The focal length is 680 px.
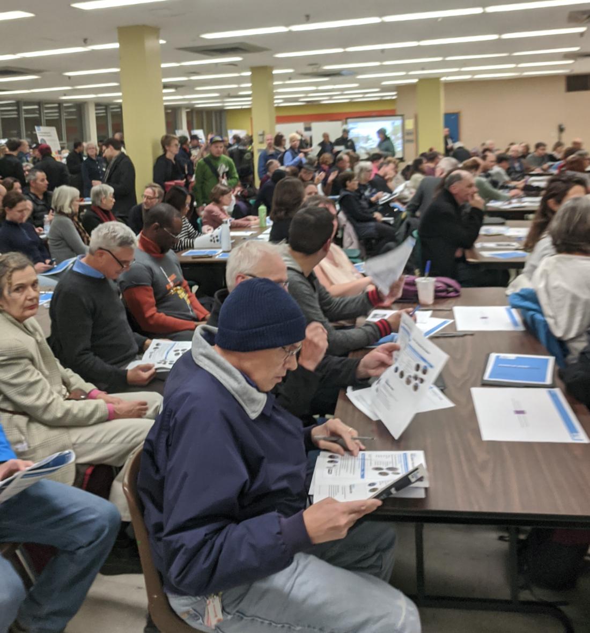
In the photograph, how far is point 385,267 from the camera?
2912 mm

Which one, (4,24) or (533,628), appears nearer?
(533,628)

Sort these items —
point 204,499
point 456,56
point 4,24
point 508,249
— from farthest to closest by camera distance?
point 456,56
point 4,24
point 508,249
point 204,499

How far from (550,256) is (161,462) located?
189 centimetres

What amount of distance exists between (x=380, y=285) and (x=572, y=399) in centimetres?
111

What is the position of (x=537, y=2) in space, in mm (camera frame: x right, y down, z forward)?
(3201, -4142, 8969)

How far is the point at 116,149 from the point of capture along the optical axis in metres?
8.91

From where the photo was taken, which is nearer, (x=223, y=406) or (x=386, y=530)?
(x=223, y=406)

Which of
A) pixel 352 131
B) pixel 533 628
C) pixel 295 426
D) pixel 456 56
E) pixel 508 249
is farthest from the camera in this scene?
pixel 352 131

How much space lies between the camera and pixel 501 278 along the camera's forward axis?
16.7ft

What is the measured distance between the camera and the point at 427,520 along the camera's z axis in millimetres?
1494

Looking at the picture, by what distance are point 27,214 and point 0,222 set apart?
0.26 meters

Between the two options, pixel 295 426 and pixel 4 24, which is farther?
pixel 4 24

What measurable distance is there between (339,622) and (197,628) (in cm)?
31

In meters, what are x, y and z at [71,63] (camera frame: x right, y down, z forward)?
(-4.08, -4.61, 12.38)

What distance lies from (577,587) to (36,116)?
20.7 metres

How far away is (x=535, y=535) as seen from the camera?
2.22 meters

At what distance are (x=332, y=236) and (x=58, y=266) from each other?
235cm

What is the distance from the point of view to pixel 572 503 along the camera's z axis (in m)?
1.46

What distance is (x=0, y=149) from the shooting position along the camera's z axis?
9.47 meters

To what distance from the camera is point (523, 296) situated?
9.05 feet

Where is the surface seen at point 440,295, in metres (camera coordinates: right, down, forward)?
(0.74, -0.10, 3.45)

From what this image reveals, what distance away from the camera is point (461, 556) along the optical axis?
8.07ft
